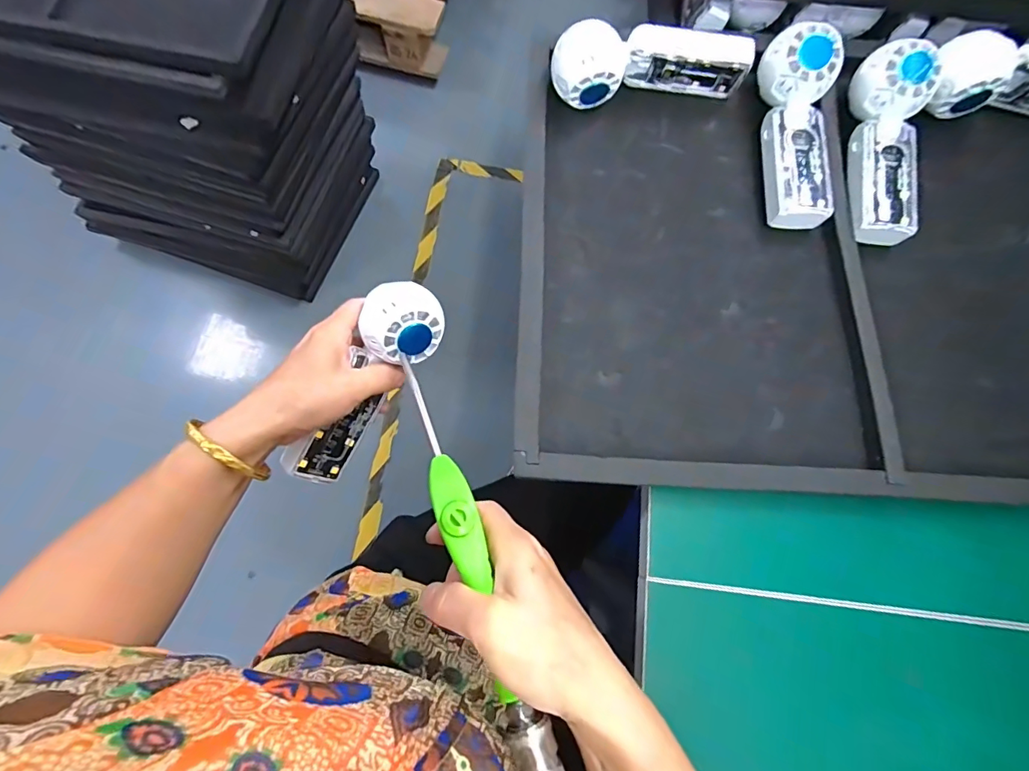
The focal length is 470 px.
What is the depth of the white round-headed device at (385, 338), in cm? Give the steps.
Edge pixels: (420, 284), (318, 481)
Real size ~ 17.2 cm
Apparent size = sqrt((420 - 318)**2 + (481 - 284)**2) = 222 px
Distance from the camera = focal length * real size / apparent size = 470 * 17.2 / 222 = 36.4 cm
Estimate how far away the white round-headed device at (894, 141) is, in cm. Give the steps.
Edge pixels: (902, 39), (872, 246)
Real size ~ 18.3 cm
Apparent size = sqrt((902 - 872)**2 + (246 - 39)**2) = 209 px
Distance from the camera = focal length * real size / apparent size = 470 * 18.3 / 209 = 41.2 cm
